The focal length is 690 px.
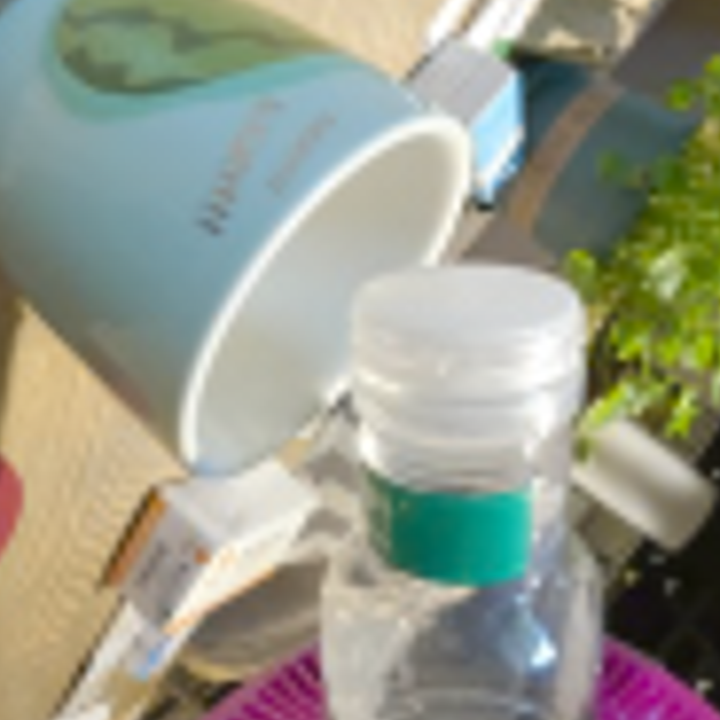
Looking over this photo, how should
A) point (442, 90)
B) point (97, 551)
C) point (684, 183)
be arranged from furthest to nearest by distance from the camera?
point (684, 183), point (97, 551), point (442, 90)

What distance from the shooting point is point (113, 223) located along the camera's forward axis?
101mm

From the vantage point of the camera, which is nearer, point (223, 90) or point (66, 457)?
point (223, 90)

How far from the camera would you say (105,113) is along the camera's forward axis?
0.340 feet

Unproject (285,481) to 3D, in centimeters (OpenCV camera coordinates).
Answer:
(-5.5, 8.6, 48.4)

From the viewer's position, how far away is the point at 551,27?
360 mm

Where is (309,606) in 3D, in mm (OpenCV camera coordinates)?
(-118, 516, 1381)

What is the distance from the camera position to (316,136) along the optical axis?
0.322ft

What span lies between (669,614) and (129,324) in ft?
19.09

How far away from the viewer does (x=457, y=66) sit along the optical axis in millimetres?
297

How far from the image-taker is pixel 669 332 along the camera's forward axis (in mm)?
391

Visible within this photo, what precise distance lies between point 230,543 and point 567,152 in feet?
1.01

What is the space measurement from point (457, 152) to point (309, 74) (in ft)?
0.13

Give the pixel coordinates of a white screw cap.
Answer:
(465, 324)

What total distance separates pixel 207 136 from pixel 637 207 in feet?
1.13

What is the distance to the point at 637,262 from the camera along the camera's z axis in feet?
1.26

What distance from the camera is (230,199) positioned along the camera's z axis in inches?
3.76

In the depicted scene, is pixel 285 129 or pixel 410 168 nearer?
pixel 285 129
